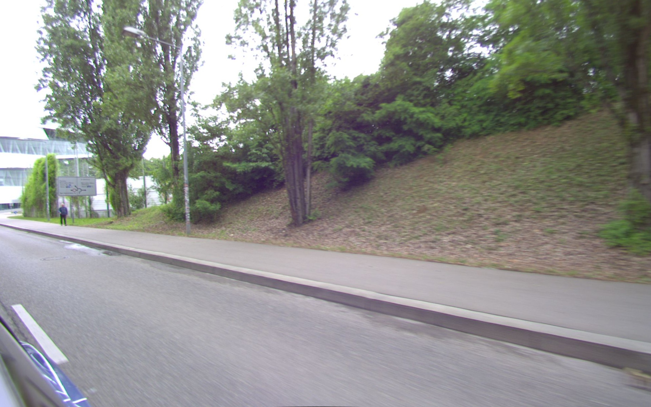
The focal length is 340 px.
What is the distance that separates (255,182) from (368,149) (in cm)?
743

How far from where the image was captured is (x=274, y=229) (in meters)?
13.4

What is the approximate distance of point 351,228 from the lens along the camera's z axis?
1178 centimetres

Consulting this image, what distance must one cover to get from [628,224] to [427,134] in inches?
303

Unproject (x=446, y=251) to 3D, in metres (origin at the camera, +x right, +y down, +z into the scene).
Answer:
(3.19, 1.20, 8.56)

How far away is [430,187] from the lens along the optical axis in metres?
12.0

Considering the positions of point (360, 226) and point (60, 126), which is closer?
point (360, 226)

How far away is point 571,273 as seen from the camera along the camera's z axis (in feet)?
19.2

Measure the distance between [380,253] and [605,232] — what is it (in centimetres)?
478

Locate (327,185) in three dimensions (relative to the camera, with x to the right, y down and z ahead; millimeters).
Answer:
(316, -774, 15845)

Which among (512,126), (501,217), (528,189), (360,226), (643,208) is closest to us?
(643,208)

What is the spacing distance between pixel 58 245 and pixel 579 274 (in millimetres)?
18453

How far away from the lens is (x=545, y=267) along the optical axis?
650 centimetres

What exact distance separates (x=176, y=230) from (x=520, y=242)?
1579 centimetres

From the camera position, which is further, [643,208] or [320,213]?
[320,213]

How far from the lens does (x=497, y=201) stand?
9.84 metres

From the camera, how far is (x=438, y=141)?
46.5ft

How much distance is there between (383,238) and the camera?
10.2m

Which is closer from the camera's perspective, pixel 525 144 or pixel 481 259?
pixel 481 259

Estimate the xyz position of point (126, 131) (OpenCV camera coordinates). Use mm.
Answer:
(-16353, -5810, 28485)

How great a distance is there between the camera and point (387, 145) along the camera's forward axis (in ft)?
47.9

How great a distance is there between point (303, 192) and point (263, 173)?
218 inches

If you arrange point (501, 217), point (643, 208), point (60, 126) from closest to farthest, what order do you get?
point (643, 208), point (501, 217), point (60, 126)
